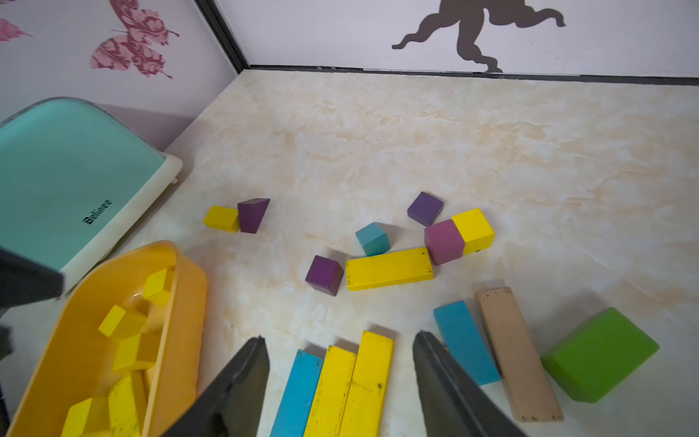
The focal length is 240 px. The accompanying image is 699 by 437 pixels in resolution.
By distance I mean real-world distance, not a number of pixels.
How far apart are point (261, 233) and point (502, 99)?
15.76 inches

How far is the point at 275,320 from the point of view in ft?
0.928

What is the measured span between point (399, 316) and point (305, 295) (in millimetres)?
109

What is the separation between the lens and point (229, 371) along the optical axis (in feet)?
0.247

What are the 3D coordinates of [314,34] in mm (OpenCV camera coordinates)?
(-56, -355, 530)

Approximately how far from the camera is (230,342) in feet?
0.931

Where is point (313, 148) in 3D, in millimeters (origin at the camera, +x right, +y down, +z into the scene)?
(-46, -100, 422)

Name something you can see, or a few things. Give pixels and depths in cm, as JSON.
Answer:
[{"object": "small yellow cube", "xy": [473, 229], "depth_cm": 24.5}]

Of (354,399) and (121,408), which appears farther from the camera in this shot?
(121,408)

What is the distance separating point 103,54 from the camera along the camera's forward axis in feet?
1.588

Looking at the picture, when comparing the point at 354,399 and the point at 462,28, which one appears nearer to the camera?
the point at 354,399

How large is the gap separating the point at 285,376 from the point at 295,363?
2.3 centimetres

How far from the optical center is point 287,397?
0.745 feet

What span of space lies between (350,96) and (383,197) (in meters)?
0.237

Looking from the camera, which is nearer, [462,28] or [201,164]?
[462,28]

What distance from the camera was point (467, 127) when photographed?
354mm

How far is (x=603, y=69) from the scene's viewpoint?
353 mm

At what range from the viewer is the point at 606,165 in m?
0.271
